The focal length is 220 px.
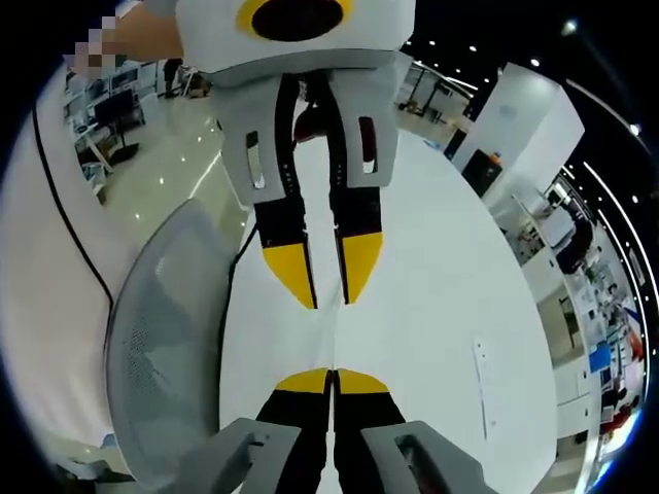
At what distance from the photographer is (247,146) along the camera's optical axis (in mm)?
82

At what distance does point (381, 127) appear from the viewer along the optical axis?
0.081 meters

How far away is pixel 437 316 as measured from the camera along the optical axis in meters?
0.475

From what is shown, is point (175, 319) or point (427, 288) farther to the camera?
point (427, 288)

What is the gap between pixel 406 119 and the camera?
4.377m

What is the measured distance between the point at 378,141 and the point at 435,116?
666.1 centimetres

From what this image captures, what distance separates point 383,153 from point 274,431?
0.381 feet

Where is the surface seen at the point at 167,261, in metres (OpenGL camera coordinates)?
(-0.252, 0.006, -0.269)

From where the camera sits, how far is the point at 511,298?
0.612m

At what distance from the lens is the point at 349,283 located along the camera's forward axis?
0.121 m

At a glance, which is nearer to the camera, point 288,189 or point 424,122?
point 288,189

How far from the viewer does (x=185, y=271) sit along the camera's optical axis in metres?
0.309

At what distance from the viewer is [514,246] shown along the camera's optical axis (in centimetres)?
213.0

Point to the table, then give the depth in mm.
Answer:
(431, 268), 564 mm

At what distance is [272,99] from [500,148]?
3.009m

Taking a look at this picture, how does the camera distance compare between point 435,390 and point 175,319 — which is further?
point 435,390

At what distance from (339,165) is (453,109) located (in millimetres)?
6386

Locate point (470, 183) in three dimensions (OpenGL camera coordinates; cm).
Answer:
(172.2, 101.0, -214.7)
